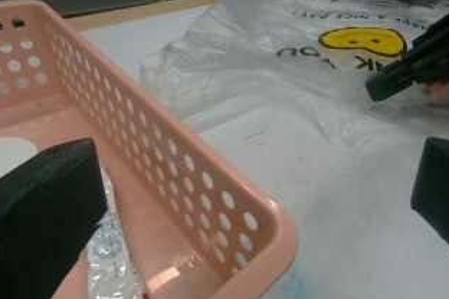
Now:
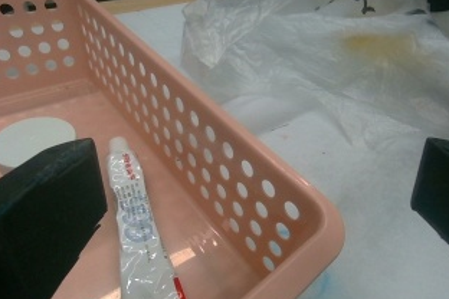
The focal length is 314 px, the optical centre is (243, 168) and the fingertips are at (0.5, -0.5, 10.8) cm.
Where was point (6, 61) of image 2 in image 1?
out of view
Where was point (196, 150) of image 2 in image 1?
[162, 163]
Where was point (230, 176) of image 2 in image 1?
[194, 188]
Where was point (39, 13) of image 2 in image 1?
[7, 32]
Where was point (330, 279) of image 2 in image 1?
[303, 287]
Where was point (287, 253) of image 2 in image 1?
[248, 262]
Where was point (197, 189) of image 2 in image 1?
[168, 201]
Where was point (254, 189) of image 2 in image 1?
[215, 200]
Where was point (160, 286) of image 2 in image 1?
out of view
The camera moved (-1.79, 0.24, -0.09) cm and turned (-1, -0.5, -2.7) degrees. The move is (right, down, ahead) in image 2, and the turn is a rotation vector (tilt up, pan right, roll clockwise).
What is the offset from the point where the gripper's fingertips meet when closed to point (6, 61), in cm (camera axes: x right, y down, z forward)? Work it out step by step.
In image 1: out of view, so can't triangulate
Depth by eye ≈ 24.6 cm
Right of the camera ≈ -18.8 cm
Down from the camera ≈ -8.6 cm
Offset = (right, down, depth) - fingertips = (-18.8, -8.6, 24.6) - (0.5, -0.5, 10.8) = (-19.3, -8.1, 13.8) cm
Between the fingers? no
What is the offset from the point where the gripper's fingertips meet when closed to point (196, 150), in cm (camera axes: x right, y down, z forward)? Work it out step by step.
In image 1: (162, 163)
Lens distortion: small
Without the rotation = (162, 163) rotated by (1, 0.5, 2.7) degrees = (165, 154)
Parallax in x = 165 - 196 = -31 px
Pixels from centre = 165 - 243 = -78 px
Depth = (focal length × move right - pixels from centre × move ahead) / parallax = (314 × (-1.79) - (-78) × (-0.09)) / (-31) = (-562.06 - 7.02) / (-31) = -569.08 / (-31) = 18.4 cm
Right of the camera = (x - centre x) × depth / focal length = (196 - 243) × 18.4 / 314 = -2.8 cm
Down from the camera = (y - centre y) × depth / focal length = (150 - 168) × 18.4 / 314 = -1.1 cm
Offset = (right, down, depth) - fingertips = (-2.8, -1.1, 18.4) - (0.5, -0.5, 10.8) = (-3.3, -0.6, 7.6) cm
Between the fingers? no
